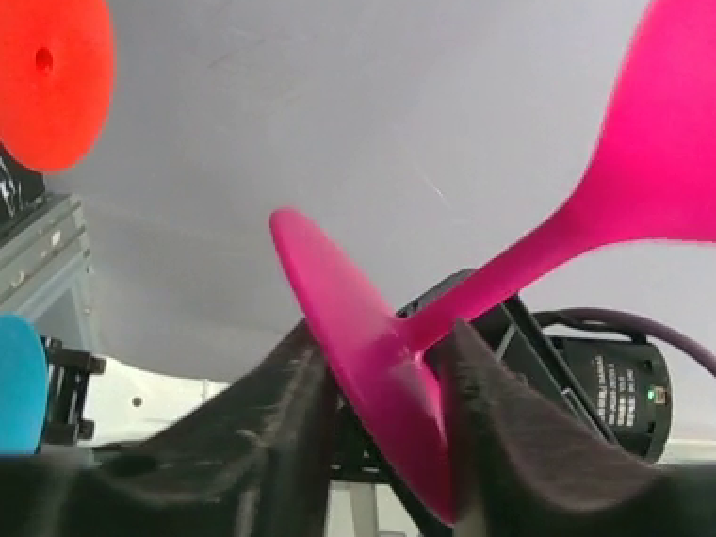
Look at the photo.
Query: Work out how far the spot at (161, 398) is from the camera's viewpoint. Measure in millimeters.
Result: Depth: 562 millimeters.
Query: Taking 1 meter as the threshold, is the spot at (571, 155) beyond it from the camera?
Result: Nope
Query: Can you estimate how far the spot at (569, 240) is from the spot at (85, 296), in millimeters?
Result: The distance is about 792 millimeters.
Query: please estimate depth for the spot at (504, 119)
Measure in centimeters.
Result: It's about 69.9 centimeters away.
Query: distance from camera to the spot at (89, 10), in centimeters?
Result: 26.7 centimeters.
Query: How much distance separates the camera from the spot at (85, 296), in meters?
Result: Looks like 0.851 meters.
